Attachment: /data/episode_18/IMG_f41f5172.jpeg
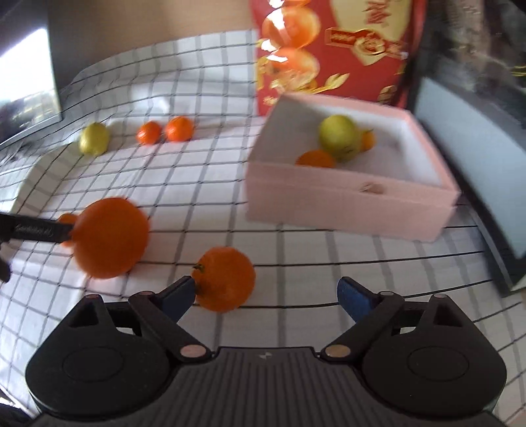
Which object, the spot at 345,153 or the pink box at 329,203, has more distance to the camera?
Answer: the spot at 345,153
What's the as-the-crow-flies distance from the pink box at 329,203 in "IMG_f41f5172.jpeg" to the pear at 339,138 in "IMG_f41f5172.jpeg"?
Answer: 11.1 centimeters
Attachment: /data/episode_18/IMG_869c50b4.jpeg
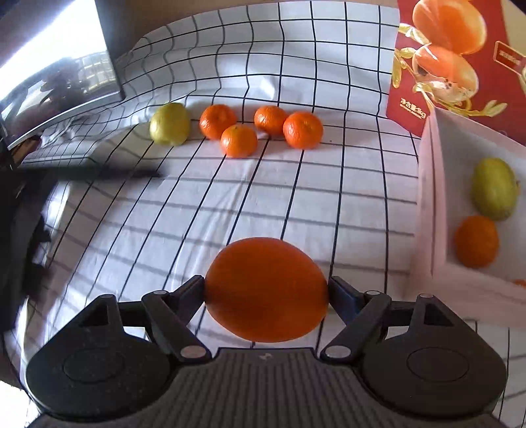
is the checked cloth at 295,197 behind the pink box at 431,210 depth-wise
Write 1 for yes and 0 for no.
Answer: 1
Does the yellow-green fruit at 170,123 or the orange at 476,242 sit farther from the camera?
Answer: the yellow-green fruit
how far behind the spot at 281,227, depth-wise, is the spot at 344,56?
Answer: 6.1 centimeters
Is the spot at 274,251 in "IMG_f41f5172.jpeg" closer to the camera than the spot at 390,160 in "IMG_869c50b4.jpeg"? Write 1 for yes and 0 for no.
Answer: 1
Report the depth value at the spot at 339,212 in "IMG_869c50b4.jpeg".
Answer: 22.4 centimeters
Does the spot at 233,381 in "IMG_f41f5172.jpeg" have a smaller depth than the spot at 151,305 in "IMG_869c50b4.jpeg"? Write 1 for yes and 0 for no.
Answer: 1
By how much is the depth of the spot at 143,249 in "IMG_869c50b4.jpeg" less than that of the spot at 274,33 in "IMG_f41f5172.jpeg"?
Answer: 5.5 centimeters
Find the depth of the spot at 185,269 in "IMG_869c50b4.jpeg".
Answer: 21.5 centimeters
